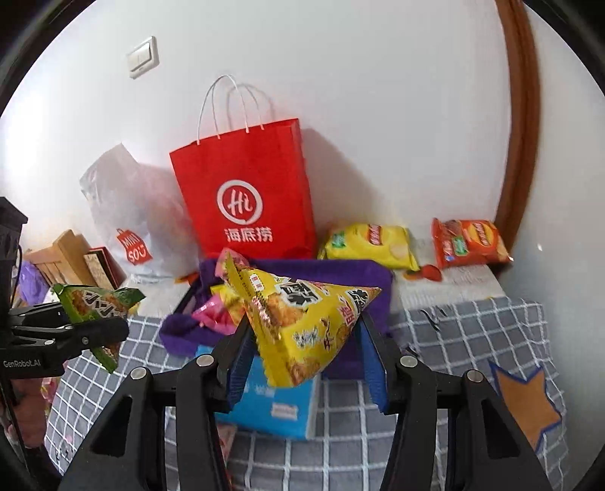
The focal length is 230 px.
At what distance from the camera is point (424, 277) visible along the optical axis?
15.79 inches

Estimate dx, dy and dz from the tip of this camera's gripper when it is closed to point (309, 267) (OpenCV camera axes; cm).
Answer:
(0.2, -1.8, 29.2)

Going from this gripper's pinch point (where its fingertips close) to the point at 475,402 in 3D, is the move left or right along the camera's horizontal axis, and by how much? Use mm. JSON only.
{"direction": "right", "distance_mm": 50}

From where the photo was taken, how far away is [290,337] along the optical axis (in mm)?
78

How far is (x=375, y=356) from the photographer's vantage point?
0.258ft

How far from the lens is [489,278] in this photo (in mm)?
370

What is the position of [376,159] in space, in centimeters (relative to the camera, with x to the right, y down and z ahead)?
(13.4, -19.0, 41.0)

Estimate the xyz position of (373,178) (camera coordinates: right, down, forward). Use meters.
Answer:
(0.131, -0.158, 0.435)

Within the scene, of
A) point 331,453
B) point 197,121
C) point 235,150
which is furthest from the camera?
point 197,121

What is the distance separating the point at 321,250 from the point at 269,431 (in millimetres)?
329

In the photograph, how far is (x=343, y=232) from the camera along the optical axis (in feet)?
1.485

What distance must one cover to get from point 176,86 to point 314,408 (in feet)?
1.927

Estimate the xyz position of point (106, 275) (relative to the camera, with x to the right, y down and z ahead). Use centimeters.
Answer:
(-77.8, 7.0, 65.3)

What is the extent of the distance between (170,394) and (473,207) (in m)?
0.598

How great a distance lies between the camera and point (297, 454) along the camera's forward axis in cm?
19.0

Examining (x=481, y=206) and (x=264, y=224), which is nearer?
(x=264, y=224)

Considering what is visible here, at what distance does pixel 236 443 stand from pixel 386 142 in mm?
529

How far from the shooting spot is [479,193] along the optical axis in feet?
1.352

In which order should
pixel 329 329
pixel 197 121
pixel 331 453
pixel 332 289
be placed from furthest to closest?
pixel 197 121, pixel 331 453, pixel 332 289, pixel 329 329

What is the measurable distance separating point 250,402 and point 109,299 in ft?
0.541

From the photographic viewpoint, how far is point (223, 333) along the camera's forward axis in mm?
317

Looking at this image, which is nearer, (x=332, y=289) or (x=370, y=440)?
(x=332, y=289)

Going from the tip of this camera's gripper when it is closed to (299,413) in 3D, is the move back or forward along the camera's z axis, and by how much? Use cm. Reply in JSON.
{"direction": "forward", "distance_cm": 6.0}

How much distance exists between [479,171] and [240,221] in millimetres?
511

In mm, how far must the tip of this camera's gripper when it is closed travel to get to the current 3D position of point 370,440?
194

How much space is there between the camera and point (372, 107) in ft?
1.136
